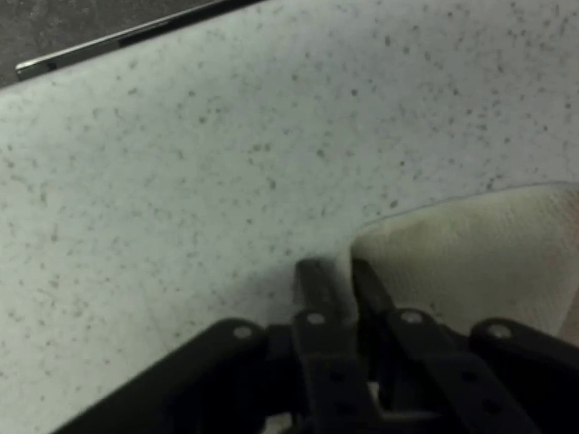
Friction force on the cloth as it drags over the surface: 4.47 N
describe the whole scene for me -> A dark gripper is holding the edge of a cream-coloured cloth over a pale speckled surface. The cloth extends off the right side of the view. A dark area with a thin, shiny-edged dark strip is visible at the top left.
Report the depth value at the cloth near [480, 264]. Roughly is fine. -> 18 cm
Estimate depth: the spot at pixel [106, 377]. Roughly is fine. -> 17 cm
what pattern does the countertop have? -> Small dark speckles.
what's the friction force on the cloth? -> The friction force on the cloth is 4.47 N.
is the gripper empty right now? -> No, it's pinching something.
